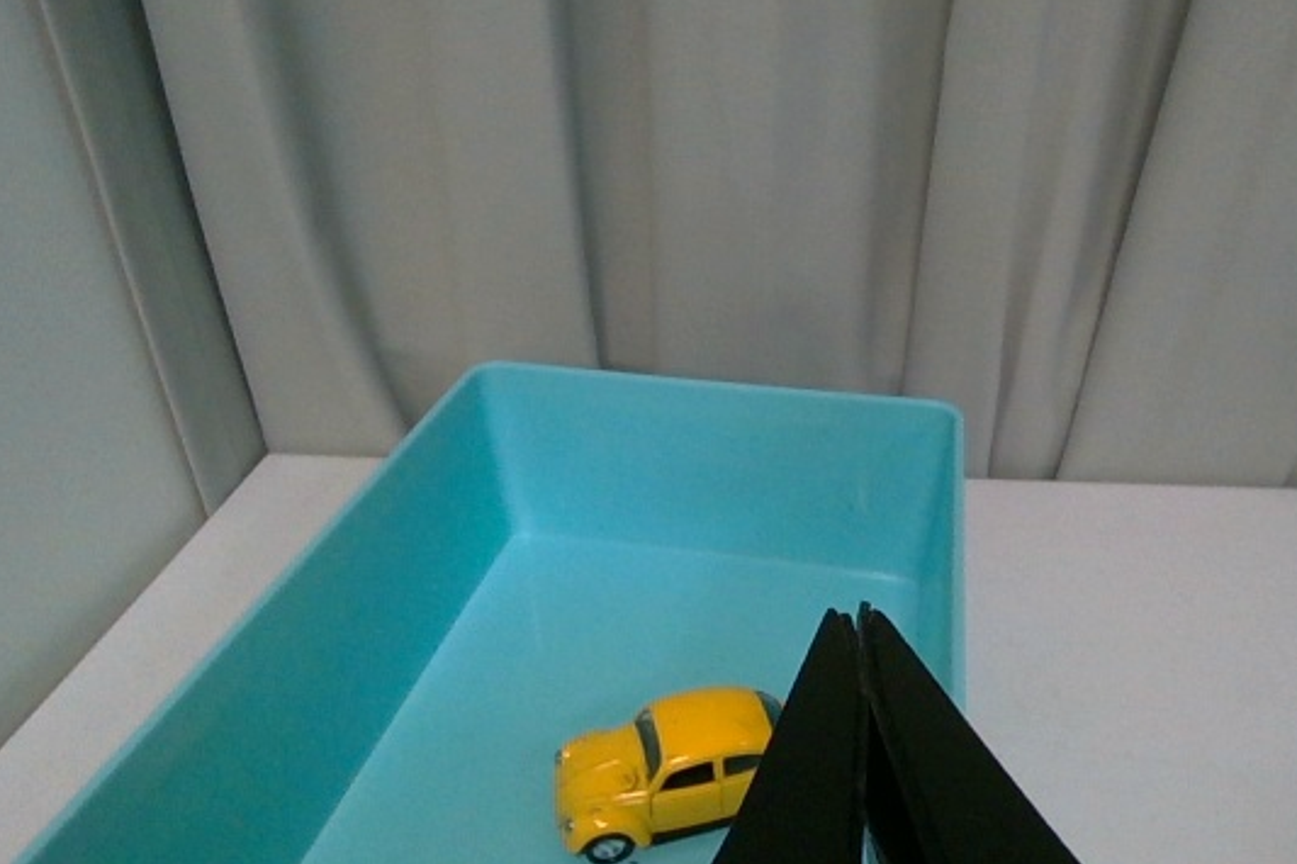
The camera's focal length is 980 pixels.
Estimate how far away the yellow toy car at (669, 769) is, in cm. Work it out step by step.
Actual size ≈ 4.7 cm
Endpoints: (647, 707), (692, 830)
Size in the image = √((692 - 647)² + (830 - 707)²) = 131 px
Distance from the camera = focal length × actual size / size in the image = 980 × 4.7 / 131 = 35.2 cm
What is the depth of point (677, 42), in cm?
42.6
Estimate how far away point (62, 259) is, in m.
0.421
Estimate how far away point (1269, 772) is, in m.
0.402
